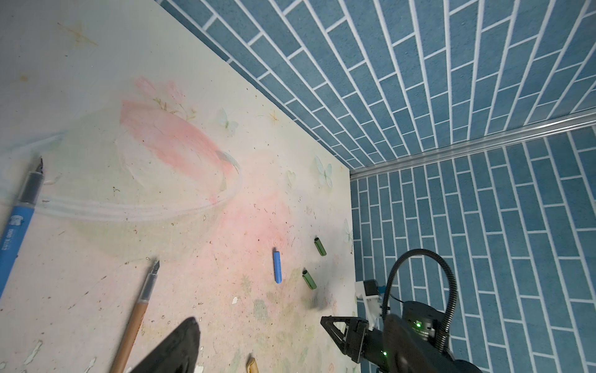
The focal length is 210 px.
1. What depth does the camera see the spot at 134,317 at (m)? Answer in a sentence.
The spot at 134,317 sits about 0.234 m away.
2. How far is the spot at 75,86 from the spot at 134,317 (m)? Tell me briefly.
Looks like 0.243 m.
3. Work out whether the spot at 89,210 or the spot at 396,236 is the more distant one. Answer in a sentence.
The farther one is the spot at 396,236.
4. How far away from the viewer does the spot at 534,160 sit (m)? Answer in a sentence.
I'd estimate 0.586 m.
